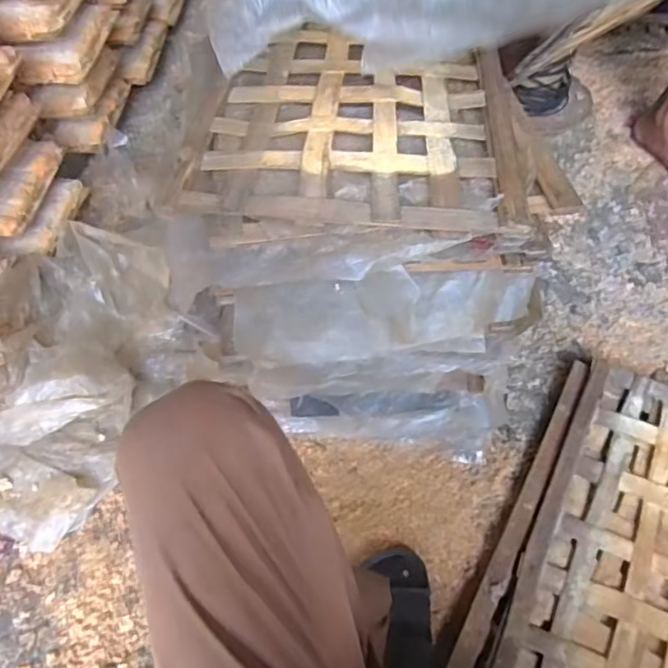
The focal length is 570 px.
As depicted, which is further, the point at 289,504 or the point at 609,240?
the point at 609,240

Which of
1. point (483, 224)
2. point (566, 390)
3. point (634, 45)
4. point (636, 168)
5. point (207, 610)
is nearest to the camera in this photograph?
point (207, 610)

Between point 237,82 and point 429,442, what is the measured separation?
22.09 inches

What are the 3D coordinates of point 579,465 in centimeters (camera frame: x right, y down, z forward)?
(35.0, 18.7, 80.6)

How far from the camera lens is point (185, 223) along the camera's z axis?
566mm

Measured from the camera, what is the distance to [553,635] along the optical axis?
2.266 ft

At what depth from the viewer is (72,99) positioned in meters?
1.032

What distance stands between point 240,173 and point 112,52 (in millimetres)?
789

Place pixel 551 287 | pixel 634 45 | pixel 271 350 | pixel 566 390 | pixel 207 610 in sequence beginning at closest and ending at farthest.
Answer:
1. pixel 207 610
2. pixel 271 350
3. pixel 566 390
4. pixel 551 287
5. pixel 634 45

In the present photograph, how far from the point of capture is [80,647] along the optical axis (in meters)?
0.721

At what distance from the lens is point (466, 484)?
2.682 ft

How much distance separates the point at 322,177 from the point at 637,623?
0.650 metres

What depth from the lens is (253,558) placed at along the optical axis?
15.02 inches

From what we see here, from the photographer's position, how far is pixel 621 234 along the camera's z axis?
3.649ft

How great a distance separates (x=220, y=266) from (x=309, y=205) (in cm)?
10.1

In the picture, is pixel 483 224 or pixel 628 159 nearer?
pixel 483 224

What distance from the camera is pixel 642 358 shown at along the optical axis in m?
0.947

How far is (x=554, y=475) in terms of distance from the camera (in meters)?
0.788

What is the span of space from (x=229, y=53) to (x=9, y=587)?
73.9 centimetres

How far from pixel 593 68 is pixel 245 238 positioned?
1.221m

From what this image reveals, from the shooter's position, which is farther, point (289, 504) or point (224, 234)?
point (224, 234)

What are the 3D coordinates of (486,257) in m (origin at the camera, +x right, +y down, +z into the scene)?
(0.145, -0.073, 0.539)

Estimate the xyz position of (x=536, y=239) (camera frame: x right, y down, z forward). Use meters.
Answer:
(0.192, -0.089, 0.536)
